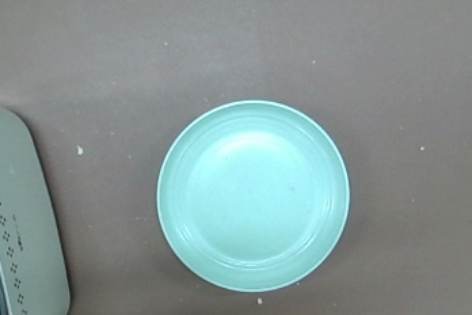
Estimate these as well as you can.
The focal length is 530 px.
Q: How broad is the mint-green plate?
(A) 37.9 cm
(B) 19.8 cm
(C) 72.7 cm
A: B
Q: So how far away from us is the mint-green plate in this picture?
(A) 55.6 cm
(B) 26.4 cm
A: A
